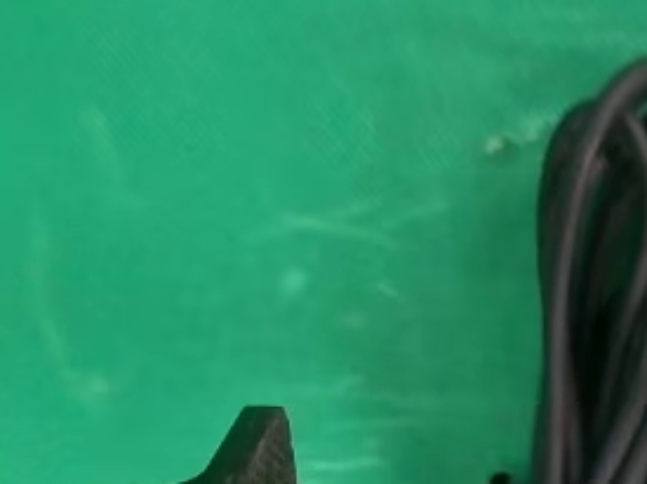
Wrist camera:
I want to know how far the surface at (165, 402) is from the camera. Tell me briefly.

From the viewpoint of this photo, the surface at (165, 402) is 22.2 cm away.

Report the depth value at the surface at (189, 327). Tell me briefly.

The estimated depth of the surface at (189, 327) from the camera is 21.8 cm.

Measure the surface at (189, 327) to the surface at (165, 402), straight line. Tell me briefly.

Going straight from the surface at (189, 327) to the surface at (165, 402) covers 1.7 cm.

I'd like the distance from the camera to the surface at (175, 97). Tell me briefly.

The camera is separated from the surface at (175, 97) by 21.3 cm.

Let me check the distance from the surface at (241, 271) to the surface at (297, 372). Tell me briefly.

The 3D distance between the surface at (241, 271) and the surface at (297, 372) comes to 2.3 cm.

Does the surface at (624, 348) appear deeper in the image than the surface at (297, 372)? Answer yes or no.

No

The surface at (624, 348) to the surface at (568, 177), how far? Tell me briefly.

The real-world distance between the surface at (624, 348) and the surface at (568, 177) is approximately 3.3 cm.

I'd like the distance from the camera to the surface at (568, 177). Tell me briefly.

The camera is separated from the surface at (568, 177) by 18.2 cm.

